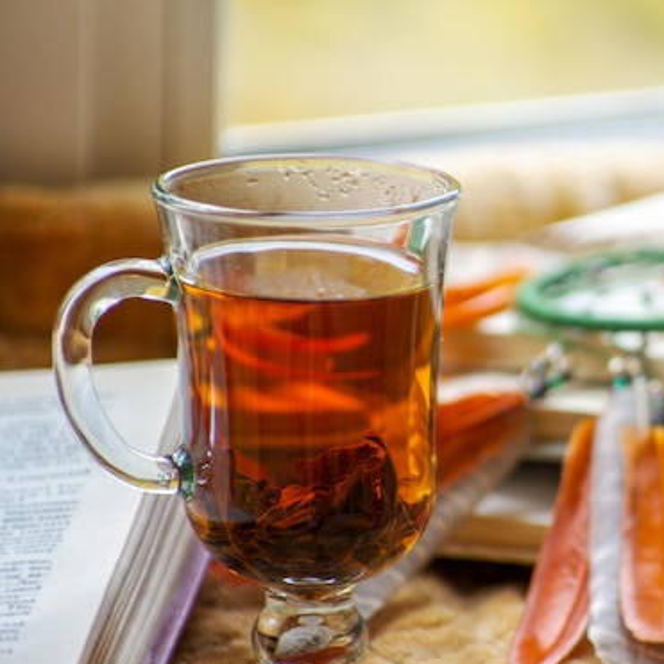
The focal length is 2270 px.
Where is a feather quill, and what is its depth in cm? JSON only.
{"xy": [605, 557], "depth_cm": 63.0}
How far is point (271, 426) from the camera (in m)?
0.549
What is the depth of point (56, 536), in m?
0.587
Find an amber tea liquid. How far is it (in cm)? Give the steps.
Position in the image: (310, 408)
Endpoints: (303, 240), (314, 591)
Size in pixels = √((314 − 303)² + (591 − 240)²) = 351 px
Physical size ≈ 8.5 cm
Depth = focal length × physical size / size in pixels = 2270 × 8.5 / 351 = 55.0 cm
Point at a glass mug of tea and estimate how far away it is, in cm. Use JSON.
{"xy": [290, 414], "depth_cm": 54.8}
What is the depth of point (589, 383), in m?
0.724
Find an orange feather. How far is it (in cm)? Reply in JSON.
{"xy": [559, 571], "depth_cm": 63.5}
